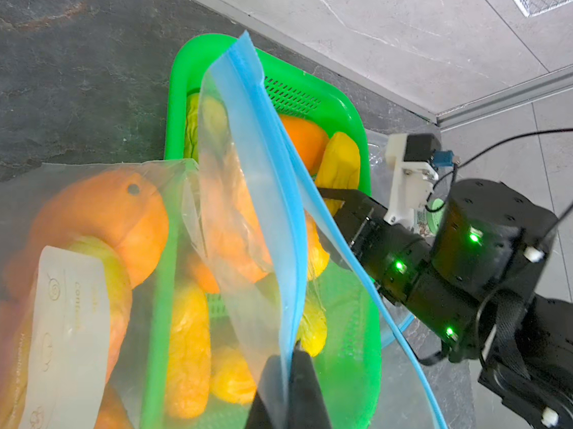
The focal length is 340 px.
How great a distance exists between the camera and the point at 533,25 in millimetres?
541

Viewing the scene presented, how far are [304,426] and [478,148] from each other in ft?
3.000

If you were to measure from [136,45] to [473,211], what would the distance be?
1.208 ft

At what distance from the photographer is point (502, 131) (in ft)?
2.587

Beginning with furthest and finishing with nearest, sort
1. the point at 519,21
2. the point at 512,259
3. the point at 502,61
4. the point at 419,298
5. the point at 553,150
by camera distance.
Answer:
the point at 553,150
the point at 502,61
the point at 519,21
the point at 419,298
the point at 512,259

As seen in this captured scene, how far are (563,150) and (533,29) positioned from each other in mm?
274

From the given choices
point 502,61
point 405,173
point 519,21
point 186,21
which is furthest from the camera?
point 502,61

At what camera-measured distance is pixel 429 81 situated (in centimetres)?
70.6

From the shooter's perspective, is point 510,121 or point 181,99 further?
point 510,121

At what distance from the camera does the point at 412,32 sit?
550 millimetres

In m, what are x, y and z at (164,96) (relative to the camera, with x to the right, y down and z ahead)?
(-0.139, -0.128, 0.383)

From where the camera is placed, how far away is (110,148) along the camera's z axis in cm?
34.1

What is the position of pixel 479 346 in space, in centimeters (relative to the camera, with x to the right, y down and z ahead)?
(13.4, 8.5, 24.4)

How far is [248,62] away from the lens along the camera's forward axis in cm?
10.2

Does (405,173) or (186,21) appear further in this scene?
(186,21)

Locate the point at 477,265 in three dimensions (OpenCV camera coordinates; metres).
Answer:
(0.130, 0.032, 0.235)

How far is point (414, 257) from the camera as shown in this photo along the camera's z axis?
28.6cm

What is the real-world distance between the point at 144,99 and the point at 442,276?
336mm

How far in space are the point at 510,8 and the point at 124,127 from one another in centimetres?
58.3

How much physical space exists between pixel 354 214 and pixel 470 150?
0.676m

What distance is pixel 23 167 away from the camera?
295mm

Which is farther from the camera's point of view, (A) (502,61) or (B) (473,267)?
(A) (502,61)

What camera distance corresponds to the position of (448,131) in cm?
88.7
